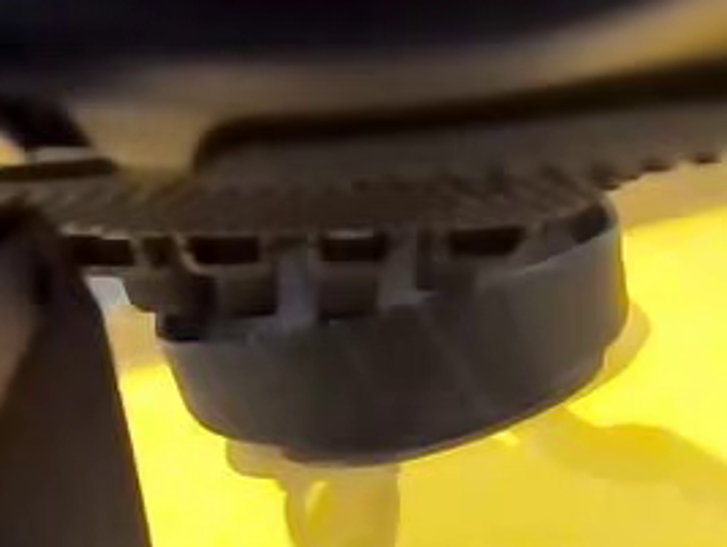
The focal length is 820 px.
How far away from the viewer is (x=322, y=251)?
0.089 metres

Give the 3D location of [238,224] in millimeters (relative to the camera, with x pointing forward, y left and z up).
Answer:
(69, 11, 4)

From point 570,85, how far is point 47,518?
46 mm

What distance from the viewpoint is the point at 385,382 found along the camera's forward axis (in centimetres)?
16.1

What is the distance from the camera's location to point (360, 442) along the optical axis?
16.5cm

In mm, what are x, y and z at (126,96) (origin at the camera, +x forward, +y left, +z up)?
(51, 15, 11)

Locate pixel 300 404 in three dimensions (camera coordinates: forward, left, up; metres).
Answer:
(0.163, 0.013, -0.026)

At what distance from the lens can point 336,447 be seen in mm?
167

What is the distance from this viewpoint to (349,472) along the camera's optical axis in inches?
6.94

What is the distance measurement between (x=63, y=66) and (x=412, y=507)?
0.133 metres

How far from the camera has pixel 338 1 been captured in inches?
1.95

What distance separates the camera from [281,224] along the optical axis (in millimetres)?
71

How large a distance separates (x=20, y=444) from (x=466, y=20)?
0.039 metres

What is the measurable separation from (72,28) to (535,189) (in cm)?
3.8

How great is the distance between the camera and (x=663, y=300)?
22.0cm

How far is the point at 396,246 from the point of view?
0.083 metres
